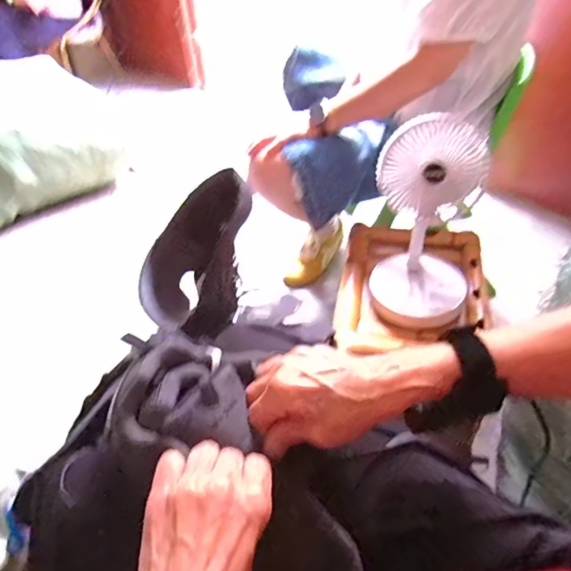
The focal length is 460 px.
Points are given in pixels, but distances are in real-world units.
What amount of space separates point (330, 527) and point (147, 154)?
1.785 meters

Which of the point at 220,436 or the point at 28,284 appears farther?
the point at 28,284

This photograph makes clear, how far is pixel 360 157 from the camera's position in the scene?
3.141 feet

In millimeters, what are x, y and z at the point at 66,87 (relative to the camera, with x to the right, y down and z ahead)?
(-850, -771, 1787)

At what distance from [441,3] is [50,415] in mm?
1021

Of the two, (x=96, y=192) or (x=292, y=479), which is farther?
(x=96, y=192)

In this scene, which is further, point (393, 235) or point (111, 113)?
point (111, 113)

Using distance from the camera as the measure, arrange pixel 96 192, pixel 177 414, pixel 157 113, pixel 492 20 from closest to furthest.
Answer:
pixel 177 414 < pixel 492 20 < pixel 96 192 < pixel 157 113

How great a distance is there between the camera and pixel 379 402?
1.016 feet

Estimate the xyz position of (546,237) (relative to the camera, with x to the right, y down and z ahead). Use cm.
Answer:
(75.8, -13.8, 137.7)

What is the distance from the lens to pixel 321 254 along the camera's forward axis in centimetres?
128.0

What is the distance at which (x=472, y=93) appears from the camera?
92.9 cm

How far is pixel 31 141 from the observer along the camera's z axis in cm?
142.5

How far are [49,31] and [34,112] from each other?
79.0cm

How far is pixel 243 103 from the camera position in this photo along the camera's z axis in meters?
2.543

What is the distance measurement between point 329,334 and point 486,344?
17.70 inches

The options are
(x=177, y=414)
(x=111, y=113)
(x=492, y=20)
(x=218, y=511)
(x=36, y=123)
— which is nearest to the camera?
(x=218, y=511)

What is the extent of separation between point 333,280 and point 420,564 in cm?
95.6

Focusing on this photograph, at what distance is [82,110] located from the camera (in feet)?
5.970

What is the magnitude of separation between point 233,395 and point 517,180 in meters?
1.597

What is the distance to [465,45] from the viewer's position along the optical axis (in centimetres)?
83.8

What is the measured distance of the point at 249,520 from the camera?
26.3 cm

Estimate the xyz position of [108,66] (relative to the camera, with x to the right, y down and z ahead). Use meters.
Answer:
(-0.918, -1.135, 2.392)
